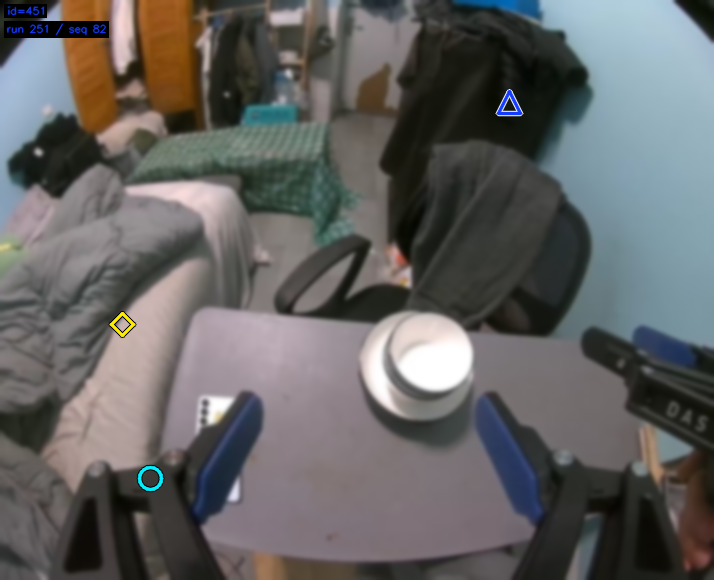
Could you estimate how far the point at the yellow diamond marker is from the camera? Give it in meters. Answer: 0.650m
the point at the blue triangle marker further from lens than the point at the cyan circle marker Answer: yes
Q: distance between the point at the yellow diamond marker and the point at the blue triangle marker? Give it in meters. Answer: 1.257m
